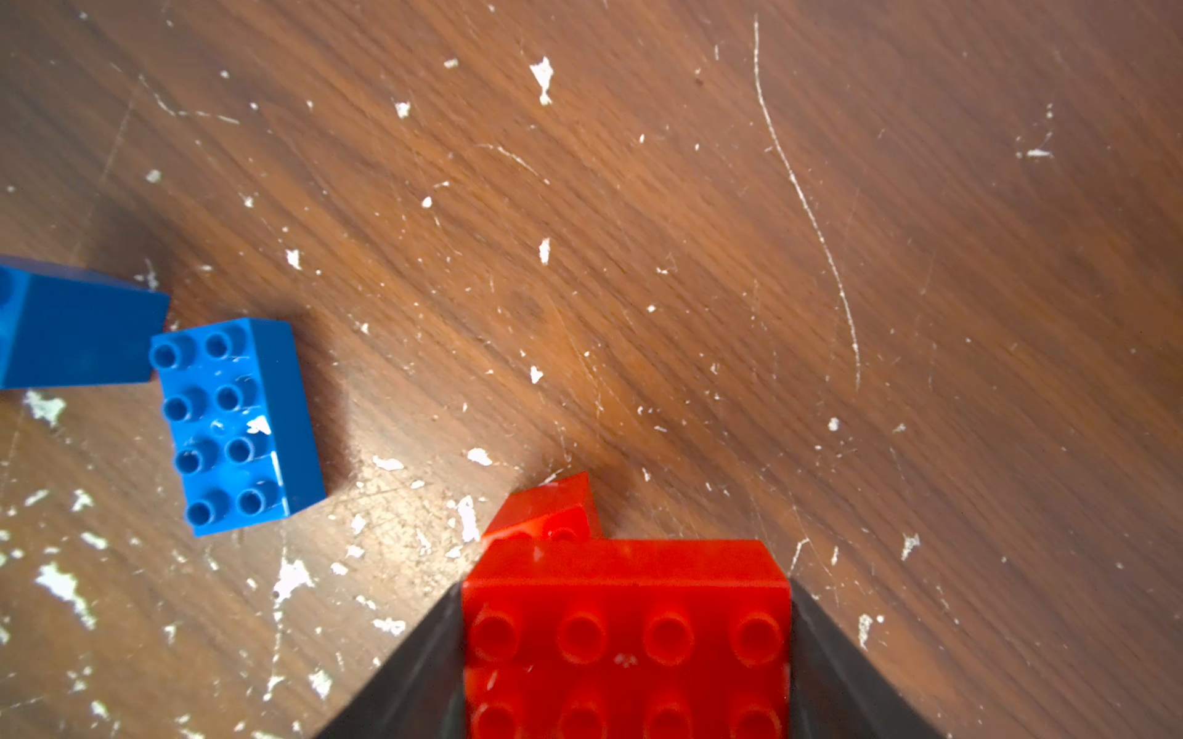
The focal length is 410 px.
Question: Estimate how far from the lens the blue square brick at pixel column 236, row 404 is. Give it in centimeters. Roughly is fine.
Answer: 14 centimeters

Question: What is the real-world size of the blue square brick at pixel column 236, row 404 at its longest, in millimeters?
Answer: 62 millimeters

